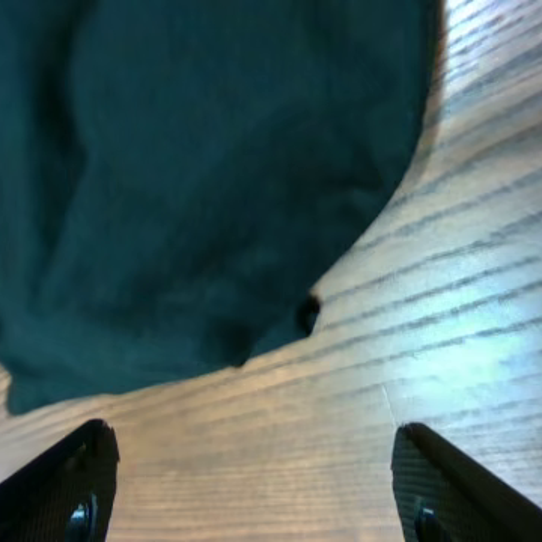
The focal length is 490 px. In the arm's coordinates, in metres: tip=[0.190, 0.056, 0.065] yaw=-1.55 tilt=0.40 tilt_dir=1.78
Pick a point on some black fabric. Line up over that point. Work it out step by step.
Black fabric: pixel (85, 175)
Where the gripper would land: (347, 269)
Offset right in the image: about -0.091 m
Offset up in the image: about 0.024 m
Image right, in the arm's axes = (cos(yaw), sin(yaw)) = (cos(-1.55), sin(-1.55)) = (0.021, -1.000)
Image up, in the arm's axes = (-sin(yaw), cos(yaw)) = (1.000, 0.021)
Move = offset right * image right + offset up * image up = -0.091 * (0.021, -1.000) + 0.024 * (1.000, 0.021) = (0.022, 0.092) m
Goal = tip + move = (0.190, 0.056) + (0.022, 0.092) = (0.212, 0.148) m
Length of the move = sqrt(0.022^2 + 0.092^2) = 0.095 m
Already lined up (within 0.02 m)? 0.095 >= 0.02, so no
